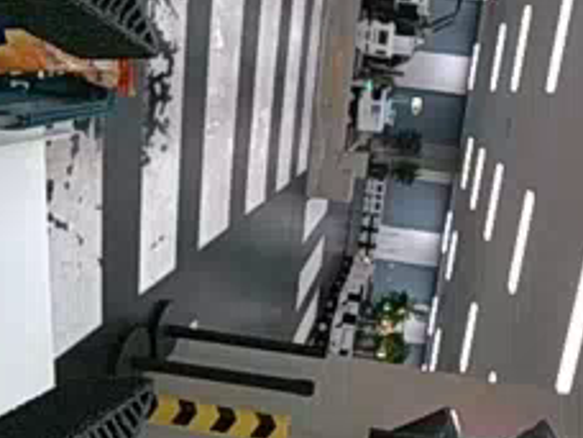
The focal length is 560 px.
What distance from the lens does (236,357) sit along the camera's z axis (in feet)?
10.770

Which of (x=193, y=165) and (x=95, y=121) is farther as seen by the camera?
(x=193, y=165)

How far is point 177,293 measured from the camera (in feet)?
10.563

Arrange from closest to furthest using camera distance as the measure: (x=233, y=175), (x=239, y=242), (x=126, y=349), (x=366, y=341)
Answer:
1. (x=126, y=349)
2. (x=233, y=175)
3. (x=239, y=242)
4. (x=366, y=341)

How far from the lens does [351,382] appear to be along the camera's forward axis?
9.848ft

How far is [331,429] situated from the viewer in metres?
2.596

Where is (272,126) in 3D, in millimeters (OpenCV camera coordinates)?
(-144, -778, 4745)

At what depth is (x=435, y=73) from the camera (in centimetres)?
1278.2

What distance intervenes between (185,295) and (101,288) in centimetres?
97.8

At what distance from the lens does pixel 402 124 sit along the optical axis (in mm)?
13135

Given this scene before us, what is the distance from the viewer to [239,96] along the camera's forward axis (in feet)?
12.387

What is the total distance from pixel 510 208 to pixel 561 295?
8.823 feet

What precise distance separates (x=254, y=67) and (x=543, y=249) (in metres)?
3.397

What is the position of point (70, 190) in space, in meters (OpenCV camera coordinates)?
(-0.774, -0.100, 2.084)

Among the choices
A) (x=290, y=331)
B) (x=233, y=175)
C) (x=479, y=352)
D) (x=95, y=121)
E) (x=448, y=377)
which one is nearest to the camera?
(x=95, y=121)

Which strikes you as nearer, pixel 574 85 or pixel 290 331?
pixel 574 85

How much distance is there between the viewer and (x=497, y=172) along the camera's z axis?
8.433 metres

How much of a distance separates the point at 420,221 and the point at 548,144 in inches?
299.43

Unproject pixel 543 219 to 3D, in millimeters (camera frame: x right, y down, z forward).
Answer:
(2635, 0, 5512)

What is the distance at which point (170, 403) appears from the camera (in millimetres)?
2699

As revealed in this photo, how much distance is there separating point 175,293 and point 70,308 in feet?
3.336

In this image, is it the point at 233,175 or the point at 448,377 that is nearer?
the point at 448,377

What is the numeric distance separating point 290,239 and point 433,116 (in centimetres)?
801.5
